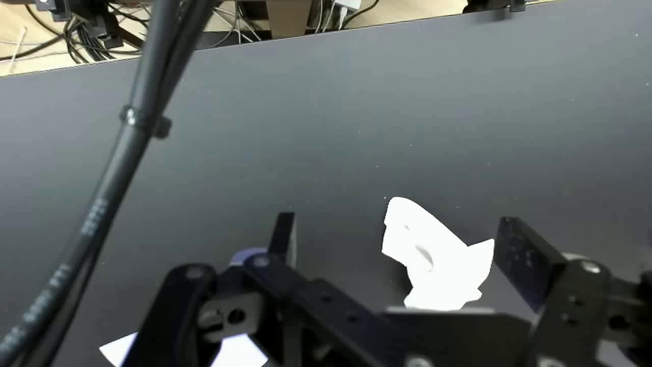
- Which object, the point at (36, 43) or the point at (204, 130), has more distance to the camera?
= point at (36, 43)
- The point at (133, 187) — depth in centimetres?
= 45.2
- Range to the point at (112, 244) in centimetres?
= 46.1
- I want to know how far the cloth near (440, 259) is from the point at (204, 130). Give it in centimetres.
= 32.9
